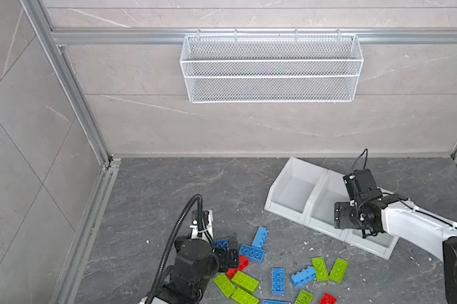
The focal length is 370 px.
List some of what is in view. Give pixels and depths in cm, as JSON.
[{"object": "green brick", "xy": [222, 283], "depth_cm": 94.1}, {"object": "green brick", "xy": [244, 298], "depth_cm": 90.5}, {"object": "white wire mesh basket", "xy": [326, 72], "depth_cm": 89.9}, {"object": "green brick", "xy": [248, 282], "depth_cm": 92.9}, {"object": "blue brick upright", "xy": [260, 240], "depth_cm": 99.2}, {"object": "blue brick", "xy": [279, 289], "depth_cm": 92.1}]
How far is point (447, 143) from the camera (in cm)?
124.6
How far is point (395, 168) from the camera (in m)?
1.21
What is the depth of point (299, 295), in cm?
90.5
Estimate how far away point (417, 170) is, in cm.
120.5
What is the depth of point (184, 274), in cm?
66.7
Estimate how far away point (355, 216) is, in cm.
83.5
